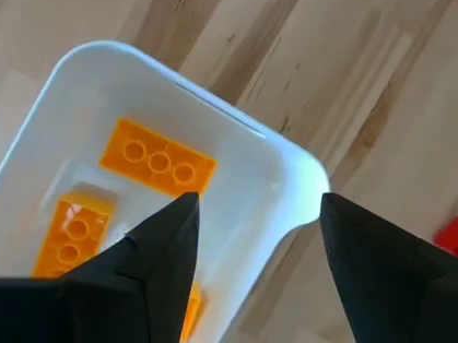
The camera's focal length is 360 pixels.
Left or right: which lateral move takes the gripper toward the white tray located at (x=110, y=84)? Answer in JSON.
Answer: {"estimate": "left"}
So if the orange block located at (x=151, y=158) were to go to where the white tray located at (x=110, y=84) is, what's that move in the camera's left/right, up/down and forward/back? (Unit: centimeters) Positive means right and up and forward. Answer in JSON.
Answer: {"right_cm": -3.0, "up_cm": 4.8, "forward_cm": 1.5}
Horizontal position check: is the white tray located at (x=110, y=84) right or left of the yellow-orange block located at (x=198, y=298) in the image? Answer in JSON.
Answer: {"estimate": "left"}
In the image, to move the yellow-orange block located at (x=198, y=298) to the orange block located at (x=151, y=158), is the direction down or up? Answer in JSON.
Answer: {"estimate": "up"}
